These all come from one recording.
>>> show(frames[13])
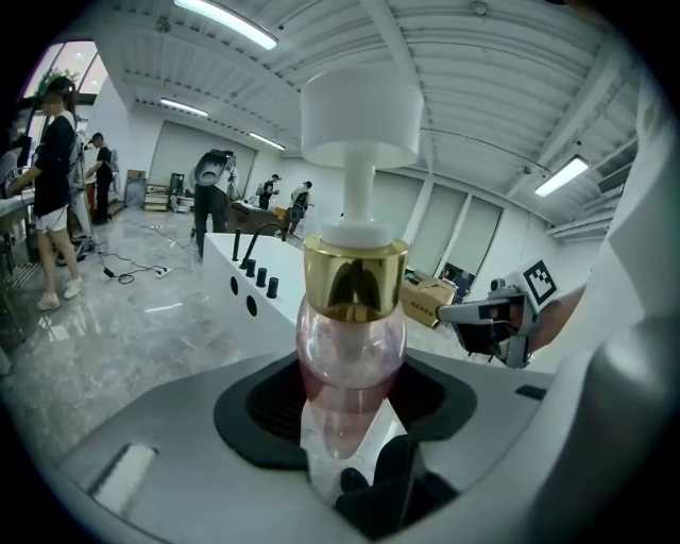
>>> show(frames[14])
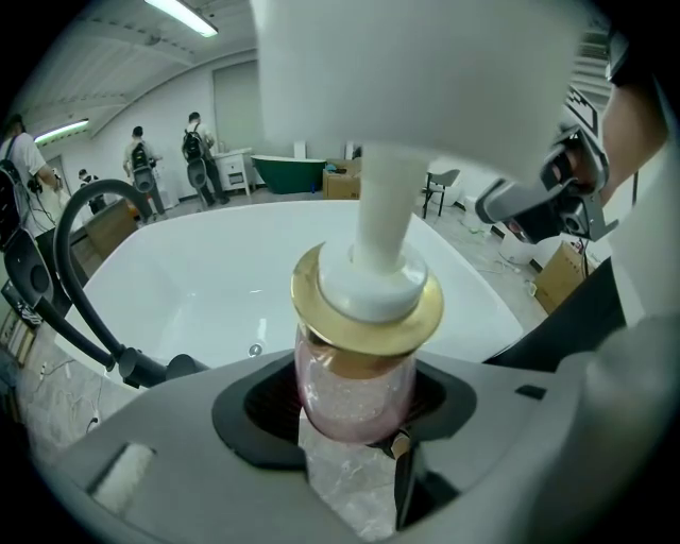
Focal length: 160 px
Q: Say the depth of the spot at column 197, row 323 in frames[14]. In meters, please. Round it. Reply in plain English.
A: By my estimate, the spot at column 197, row 323 in frames[14] is 0.7 m from the camera.
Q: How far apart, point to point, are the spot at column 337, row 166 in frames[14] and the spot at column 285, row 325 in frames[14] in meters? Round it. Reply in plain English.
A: In the real scene, the spot at column 337, row 166 in frames[14] and the spot at column 285, row 325 in frames[14] are separated by 2.2 m, point to point.
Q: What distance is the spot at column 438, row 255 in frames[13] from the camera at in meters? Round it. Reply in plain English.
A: In camera coordinates, the spot at column 438, row 255 in frames[13] has a depth of 3.3 m.
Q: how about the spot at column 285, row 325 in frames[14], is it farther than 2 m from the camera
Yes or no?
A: No.
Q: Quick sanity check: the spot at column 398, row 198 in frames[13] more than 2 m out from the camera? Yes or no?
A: Yes.
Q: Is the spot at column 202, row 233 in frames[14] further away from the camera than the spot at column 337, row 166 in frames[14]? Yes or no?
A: No.
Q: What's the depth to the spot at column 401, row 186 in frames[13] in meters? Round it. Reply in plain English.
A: In camera coordinates, the spot at column 401, row 186 in frames[13] has a depth of 3.5 m.
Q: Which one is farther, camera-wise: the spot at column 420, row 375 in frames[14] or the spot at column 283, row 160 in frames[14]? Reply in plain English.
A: Comparing the spot at column 283, row 160 in frames[14] and the spot at column 420, row 375 in frames[14], the more distant object is the spot at column 283, row 160 in frames[14].
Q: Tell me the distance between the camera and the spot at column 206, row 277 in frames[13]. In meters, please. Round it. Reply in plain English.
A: The depth of the spot at column 206, row 277 in frames[13] is 1.1 m.
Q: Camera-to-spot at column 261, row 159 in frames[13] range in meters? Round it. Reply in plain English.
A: In camera coordinates, the spot at column 261, row 159 in frames[13] has a depth of 4.6 m.
